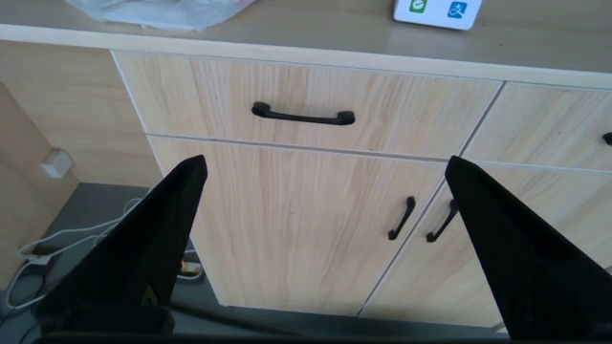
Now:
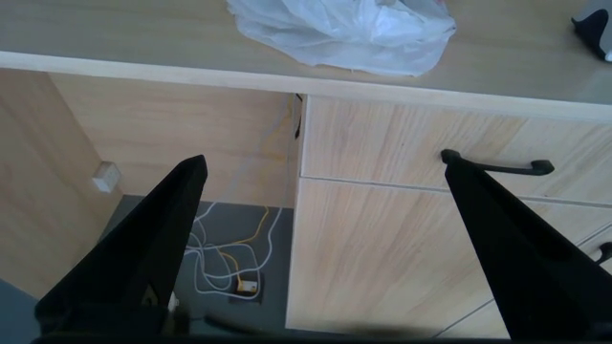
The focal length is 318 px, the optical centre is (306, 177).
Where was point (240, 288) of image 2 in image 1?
[184, 269]
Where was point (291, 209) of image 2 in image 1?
hidden
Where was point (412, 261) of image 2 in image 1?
[293, 225]
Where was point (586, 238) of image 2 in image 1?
[432, 195]
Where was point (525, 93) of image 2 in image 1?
[300, 43]
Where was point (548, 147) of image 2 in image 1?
[344, 97]
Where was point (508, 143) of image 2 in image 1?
[307, 94]
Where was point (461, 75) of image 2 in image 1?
[251, 30]
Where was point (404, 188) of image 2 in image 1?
[240, 144]
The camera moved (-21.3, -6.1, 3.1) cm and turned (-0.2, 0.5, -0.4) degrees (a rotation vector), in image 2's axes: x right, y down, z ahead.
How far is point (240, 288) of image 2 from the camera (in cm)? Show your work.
Same point in image 1: (184, 269)
Lens distortion: small
Without the rotation = (184, 269) rotated by (0.2, -0.5, 0.4) degrees = (180, 267)
Parallax in x = 180 - 240 = -60 px
Pixels from centre = 180 - 306 = -126 px
Depth = (focal length * move right - pixels from centre * move ahead) / parallax = (318 * (-21.3) - (-126) * 3.1) / (-60) = (-6773.4 - (-390.6)) / (-60) = -6382.8 / (-60) = 106.4 cm
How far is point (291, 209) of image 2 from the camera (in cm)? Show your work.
Same point in image 1: hidden, so can't triangulate
Estimated depth ~ 123.6 cm
